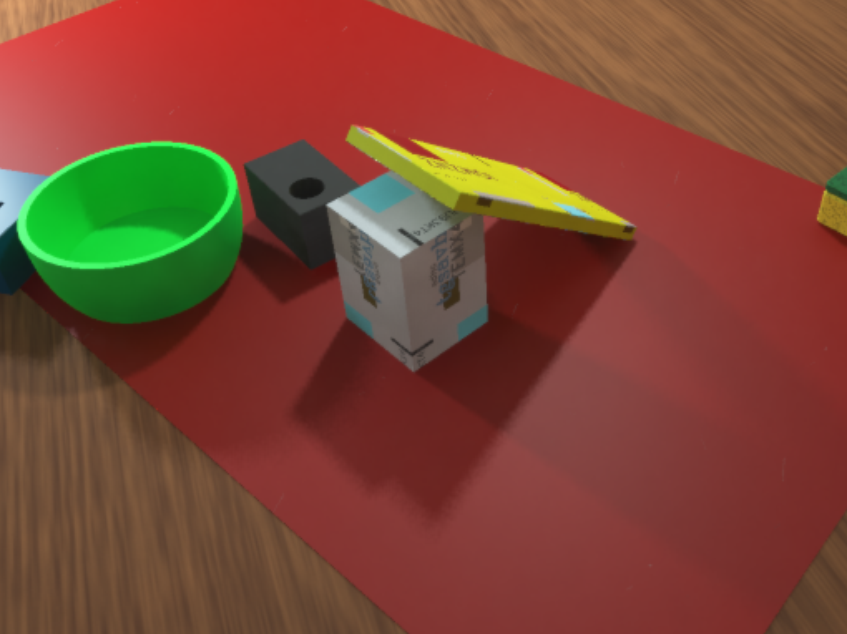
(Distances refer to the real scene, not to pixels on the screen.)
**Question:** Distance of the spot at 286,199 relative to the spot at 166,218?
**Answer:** 0.087 m

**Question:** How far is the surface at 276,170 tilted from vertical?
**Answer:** 90 degrees

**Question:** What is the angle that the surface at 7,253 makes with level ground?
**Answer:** 90 degrees

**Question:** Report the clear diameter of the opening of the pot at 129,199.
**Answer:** 0.098 m

